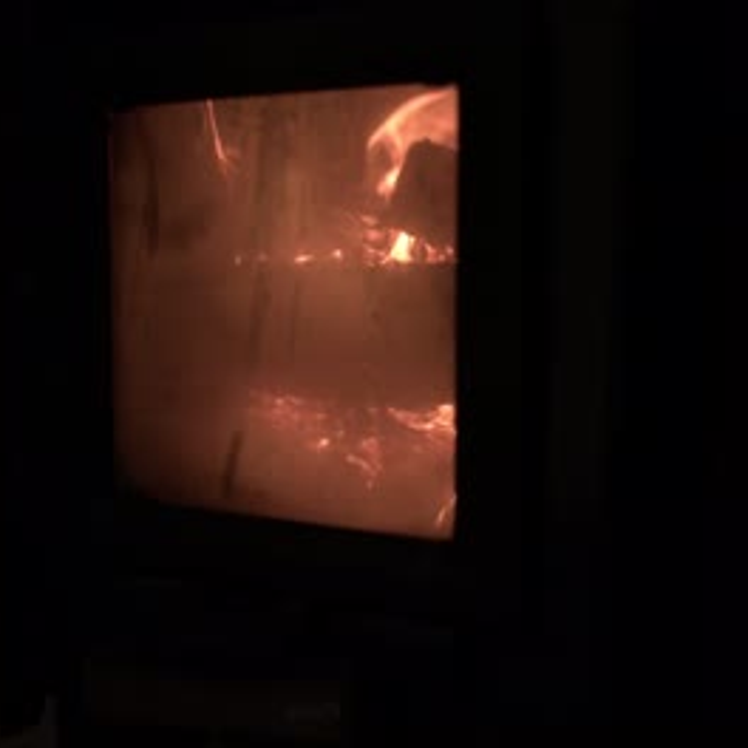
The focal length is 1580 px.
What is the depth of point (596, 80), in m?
1.225
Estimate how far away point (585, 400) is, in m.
1.239
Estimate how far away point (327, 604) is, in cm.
134.4
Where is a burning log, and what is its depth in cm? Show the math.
Location: (426, 194)
Opposite edges: (423, 239), (429, 143)
Apparent span = √((429 − 423)² + (239 − 143)²) = 96 px
Actual span ≈ 8.0 cm
Depth = focal length × actual span / apparent span = 1580 × 8.0 / 96 = 131.7 cm
